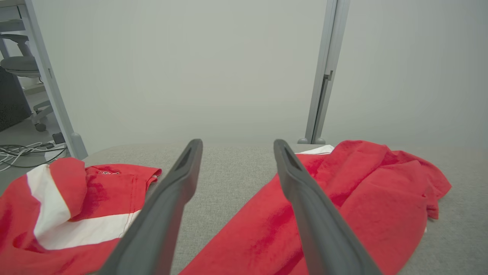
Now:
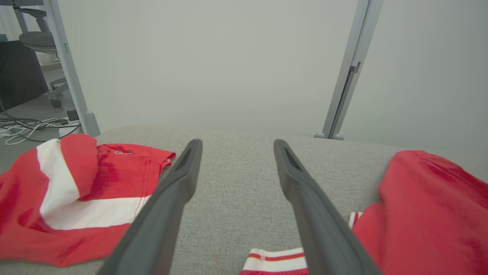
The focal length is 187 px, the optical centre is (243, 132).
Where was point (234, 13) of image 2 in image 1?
[212, 33]
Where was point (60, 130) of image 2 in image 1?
[46, 154]
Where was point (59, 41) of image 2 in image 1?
[42, 67]
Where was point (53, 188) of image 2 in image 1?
[45, 210]
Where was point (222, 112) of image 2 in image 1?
[208, 125]
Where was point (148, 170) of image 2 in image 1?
[135, 188]
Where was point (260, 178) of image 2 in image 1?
[241, 186]
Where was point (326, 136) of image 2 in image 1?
[309, 141]
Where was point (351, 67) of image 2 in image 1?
[325, 75]
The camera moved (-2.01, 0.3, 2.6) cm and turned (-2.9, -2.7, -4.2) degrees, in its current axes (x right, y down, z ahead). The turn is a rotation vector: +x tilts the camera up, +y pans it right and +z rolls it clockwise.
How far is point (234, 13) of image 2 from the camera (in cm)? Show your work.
Same point in image 1: (212, 33)
Lens distortion: small
Without the rotation = (212, 33) rotated by (2.9, 2.7, 4.2) degrees = (228, 19)
Disparity in x = 228 - 234 = -6 px, too small to triangulate
Estimated depth ≈ 56.1 cm
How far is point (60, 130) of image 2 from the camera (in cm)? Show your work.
Same point in image 1: (46, 154)
Lens distortion: too large to triangulate
Estimated depth ≈ 105.2 cm
